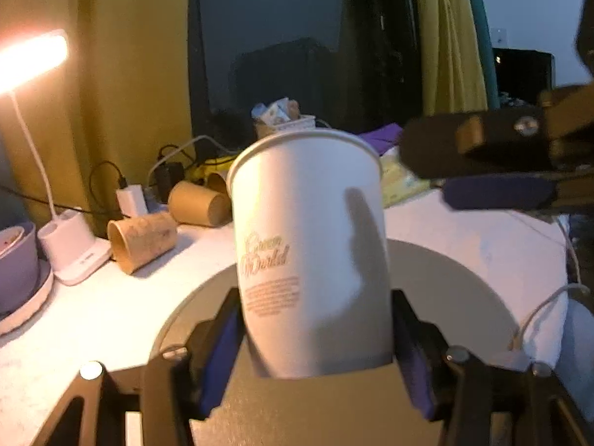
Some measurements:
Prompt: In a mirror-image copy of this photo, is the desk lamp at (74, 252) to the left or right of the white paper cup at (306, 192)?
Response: Right

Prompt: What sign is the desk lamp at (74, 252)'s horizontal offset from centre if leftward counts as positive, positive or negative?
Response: Positive

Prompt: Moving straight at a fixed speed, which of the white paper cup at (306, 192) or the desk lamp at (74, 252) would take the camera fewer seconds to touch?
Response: The white paper cup

